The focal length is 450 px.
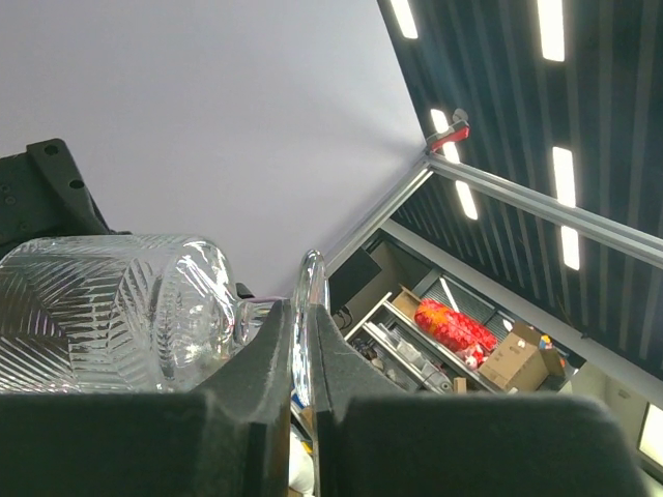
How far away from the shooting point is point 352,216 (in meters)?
1.073

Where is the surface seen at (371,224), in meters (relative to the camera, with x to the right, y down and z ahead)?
(0.097, -0.060, 1.111)

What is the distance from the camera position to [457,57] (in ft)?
11.054

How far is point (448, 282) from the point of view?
18.798 ft

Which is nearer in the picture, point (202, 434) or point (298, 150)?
point (202, 434)

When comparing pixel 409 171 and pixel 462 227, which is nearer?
pixel 409 171

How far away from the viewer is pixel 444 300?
231.68 inches

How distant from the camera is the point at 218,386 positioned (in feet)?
0.255

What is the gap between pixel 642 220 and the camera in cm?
314.1

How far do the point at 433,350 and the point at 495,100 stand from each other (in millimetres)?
3318

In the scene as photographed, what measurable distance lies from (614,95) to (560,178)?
967 mm

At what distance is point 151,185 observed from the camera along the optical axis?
0.723m

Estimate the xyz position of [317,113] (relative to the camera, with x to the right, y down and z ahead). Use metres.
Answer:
(-0.028, -0.262, 0.863)

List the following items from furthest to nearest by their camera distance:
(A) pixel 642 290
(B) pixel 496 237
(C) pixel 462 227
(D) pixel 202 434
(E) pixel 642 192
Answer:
(C) pixel 462 227 > (B) pixel 496 237 > (A) pixel 642 290 > (E) pixel 642 192 > (D) pixel 202 434

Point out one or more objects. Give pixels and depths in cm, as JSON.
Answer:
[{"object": "bowl", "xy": [102, 311], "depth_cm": 14.6}]

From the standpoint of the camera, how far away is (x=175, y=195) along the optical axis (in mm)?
758

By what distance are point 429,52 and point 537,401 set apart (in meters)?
3.947

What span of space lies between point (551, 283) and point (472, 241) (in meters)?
1.035
